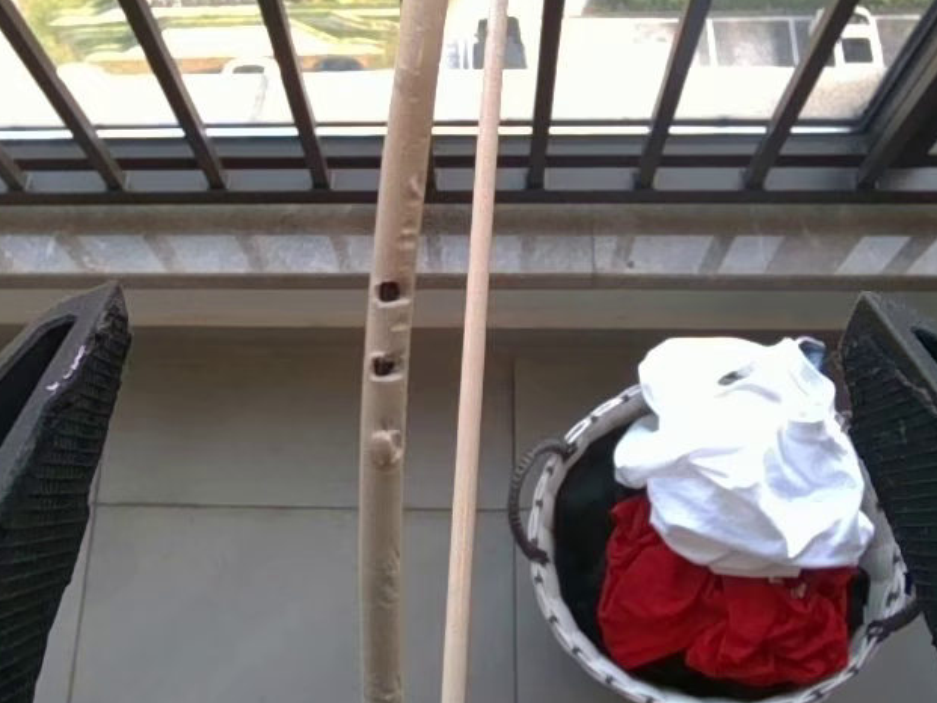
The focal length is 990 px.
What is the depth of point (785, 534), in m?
0.918
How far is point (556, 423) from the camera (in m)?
1.386
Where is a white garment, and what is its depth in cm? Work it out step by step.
Location: (738, 456)
Edges: (743, 341), (743, 574)
Size in pixels = 574 - 341 = 233 px
True size ≈ 23.8 cm
Depth = focal length × true size / size in pixels = 990 × 23.8 / 233 = 101.1 cm
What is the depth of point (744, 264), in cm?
115.5
